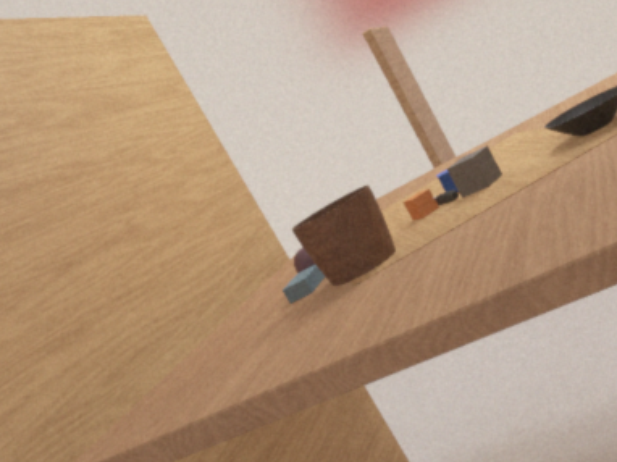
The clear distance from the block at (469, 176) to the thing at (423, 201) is 3.9 cm.
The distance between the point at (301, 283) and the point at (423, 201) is 21.0 cm.
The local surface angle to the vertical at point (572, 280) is 0 deg.
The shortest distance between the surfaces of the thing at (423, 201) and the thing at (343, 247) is 9.4 cm.
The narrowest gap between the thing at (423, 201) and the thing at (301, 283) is 14.9 cm.
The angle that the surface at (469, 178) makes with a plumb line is 0 deg.
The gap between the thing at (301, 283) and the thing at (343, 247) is 3.0 cm.
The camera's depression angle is 5 deg.
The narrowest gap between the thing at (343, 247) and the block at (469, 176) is 13.0 cm.
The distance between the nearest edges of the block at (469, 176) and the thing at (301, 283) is 21.1 cm.
